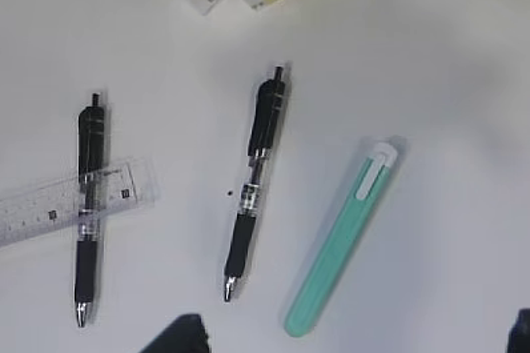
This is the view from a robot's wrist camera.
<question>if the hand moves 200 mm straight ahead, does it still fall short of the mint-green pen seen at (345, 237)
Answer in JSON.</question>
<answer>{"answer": true}</answer>
